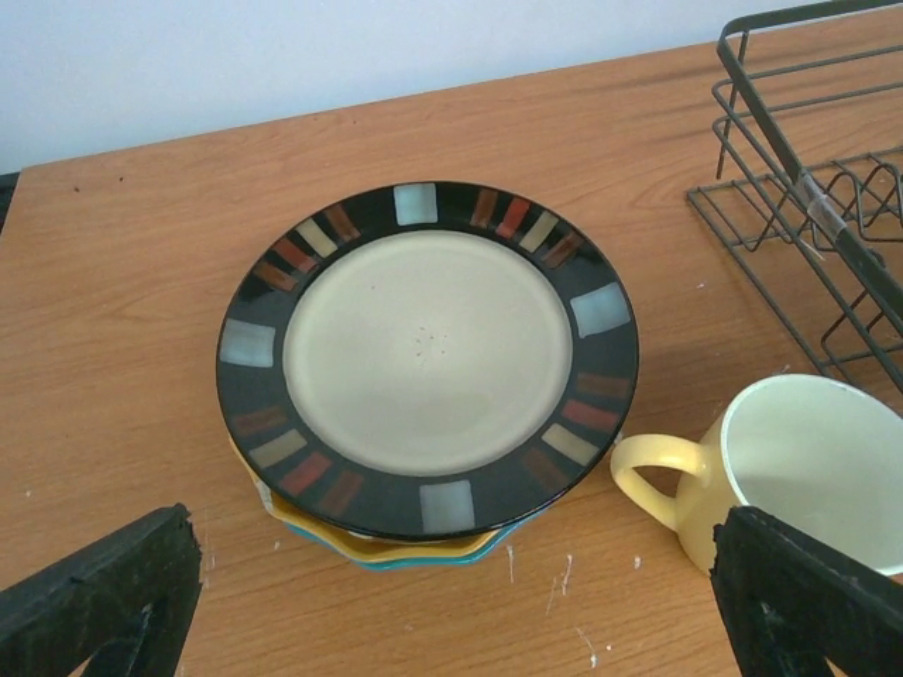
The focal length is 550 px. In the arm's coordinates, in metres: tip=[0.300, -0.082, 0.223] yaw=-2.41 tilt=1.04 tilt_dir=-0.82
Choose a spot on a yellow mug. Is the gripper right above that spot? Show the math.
Yellow mug: at (811, 467)
Going straight down, the gripper lands at: (471, 659)
Offset right in the picture ≈ 0.166 m
Offset up in the picture ≈ 0.075 m
Picture right, in the arm's axes = (cos(yaw), sin(yaw)) = (cos(-2.41), sin(-2.41)) = (-0.744, -0.668)
Picture up, in the arm's axes = (-sin(yaw), cos(yaw)) = (0.668, -0.744)
Move = offset right × picture right + offset up × picture up = 0.166 × (-0.744, -0.668) + 0.075 × (0.668, -0.744) = (-0.073, -0.167) m
Target = tip + move = (0.300, -0.082) + (-0.073, -0.167) = (0.227, -0.249) m
Length of the move = √((-0.073)² + (-0.167)²) = 0.182 m
Lined up (within 0.02 m)? 0.182 ≥ 0.02, so no
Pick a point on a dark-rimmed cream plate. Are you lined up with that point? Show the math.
Dark-rimmed cream plate: at (425, 354)
Going straight down, the gripper lands at: (471, 659)
Offset right in the picture ≈ -0.022 m
Offset up in the picture ≈ 0.145 m
Picture right, in the arm's axes = (cos(yaw), sin(yaw)) = (cos(-2.41), sin(-2.41)) = (-0.744, -0.668)
Picture up, in the arm's axes = (-sin(yaw), cos(yaw)) = (0.668, -0.744)
Move = offset right × picture right + offset up × picture up = -0.022 × (-0.744, -0.668) + 0.145 × (0.668, -0.744) = (0.113, -0.093) m
Target = tip + move = (0.300, -0.082) + (0.113, -0.093) = (0.413, -0.175) m
Length of the move = √(0.113² + (-0.093)²) = 0.146 m
Lined up (within 0.02 m)? 0.146 ≥ 0.02, so no
